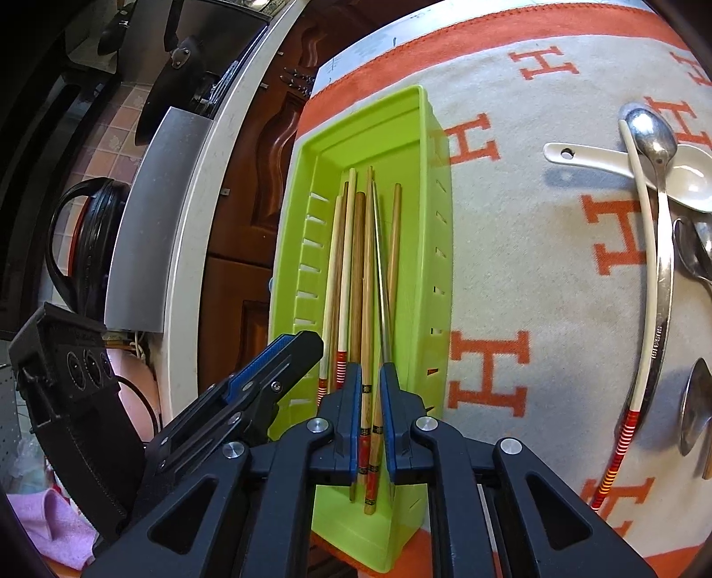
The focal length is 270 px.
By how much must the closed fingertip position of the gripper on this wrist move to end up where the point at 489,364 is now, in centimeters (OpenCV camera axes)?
(6.4, -0.4, 0.5)

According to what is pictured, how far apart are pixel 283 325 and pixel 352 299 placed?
5.3cm

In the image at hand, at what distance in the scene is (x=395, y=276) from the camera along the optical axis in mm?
178

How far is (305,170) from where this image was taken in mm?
200

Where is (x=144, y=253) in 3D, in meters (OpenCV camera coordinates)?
(-0.296, -0.069, 0.265)

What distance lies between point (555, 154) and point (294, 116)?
48.3 centimetres

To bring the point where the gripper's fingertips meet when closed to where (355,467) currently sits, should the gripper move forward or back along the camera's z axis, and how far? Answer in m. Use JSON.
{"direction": "back", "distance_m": 0.064}

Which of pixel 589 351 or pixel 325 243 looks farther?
pixel 325 243

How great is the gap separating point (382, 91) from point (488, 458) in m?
0.30

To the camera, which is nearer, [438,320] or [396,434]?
[396,434]

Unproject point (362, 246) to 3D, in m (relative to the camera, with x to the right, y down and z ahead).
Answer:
(-0.005, -0.043, 0.197)

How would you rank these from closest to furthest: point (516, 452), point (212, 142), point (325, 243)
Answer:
point (516, 452) → point (325, 243) → point (212, 142)

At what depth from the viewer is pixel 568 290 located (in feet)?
0.36

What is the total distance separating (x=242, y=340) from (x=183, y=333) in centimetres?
9.5

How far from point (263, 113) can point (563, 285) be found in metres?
0.49

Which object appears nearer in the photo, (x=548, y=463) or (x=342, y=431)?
(x=342, y=431)

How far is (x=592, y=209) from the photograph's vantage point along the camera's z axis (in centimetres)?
10.1

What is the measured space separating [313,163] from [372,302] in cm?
12.9

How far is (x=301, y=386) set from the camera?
0.20 m

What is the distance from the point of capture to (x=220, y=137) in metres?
0.29

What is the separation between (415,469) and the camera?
65 mm

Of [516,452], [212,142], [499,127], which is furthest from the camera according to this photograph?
[212,142]

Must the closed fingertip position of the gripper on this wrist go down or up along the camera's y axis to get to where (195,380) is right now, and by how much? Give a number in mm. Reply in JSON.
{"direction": "down", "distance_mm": 53}

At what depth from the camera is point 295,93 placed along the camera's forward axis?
406 mm

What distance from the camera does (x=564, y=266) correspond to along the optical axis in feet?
0.37

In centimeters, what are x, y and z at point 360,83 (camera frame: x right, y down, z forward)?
(-0.9, -25.1, 23.4)

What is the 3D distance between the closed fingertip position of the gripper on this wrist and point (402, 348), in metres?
0.05
